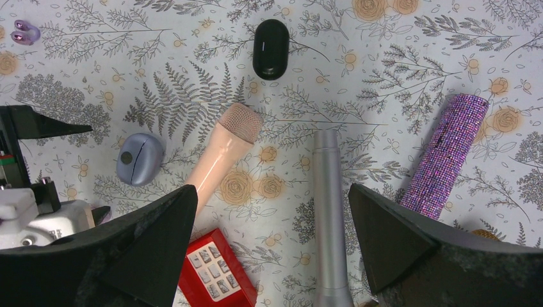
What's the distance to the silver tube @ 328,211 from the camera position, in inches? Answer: Maybe 11.7 inches.
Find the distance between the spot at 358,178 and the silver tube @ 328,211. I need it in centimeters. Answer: About 6.0 centimeters, straight-line.
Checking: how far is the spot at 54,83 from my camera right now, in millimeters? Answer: Around 346 millimeters.
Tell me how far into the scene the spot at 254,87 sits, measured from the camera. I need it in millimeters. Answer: The spot at 254,87 sits about 330 millimeters away.
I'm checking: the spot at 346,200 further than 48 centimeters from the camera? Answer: No
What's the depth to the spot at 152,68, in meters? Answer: That's 0.337 meters.
